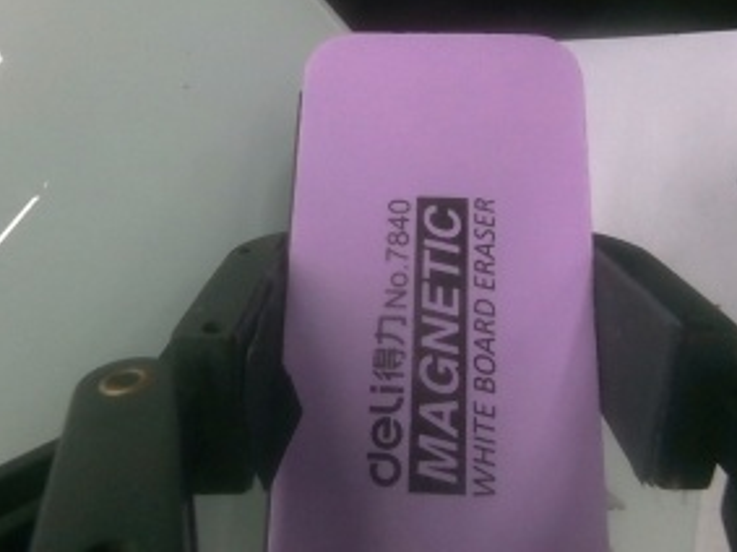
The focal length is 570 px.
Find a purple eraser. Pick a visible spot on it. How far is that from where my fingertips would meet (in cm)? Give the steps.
Where the fingertips would meet: at (426, 277), depth ~ 11.4 cm
Purple eraser: at (444, 459), depth ~ 7.8 cm
Ahead = object depth - fingertip depth = 7.8 - 11.4 = -3.6 cm
Right of the fingertips ~ 0.0 cm
Down from the fingertips ~ 2.3 cm
Straight-line distance = sqrt(ahead**2 + right**2 + down**2) = sqrt((-3.6)**2 + 0.0**2 + 2.3**2) = 4.3 cm
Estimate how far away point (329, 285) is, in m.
0.086
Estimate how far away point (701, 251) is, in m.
0.316
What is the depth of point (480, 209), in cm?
8.8
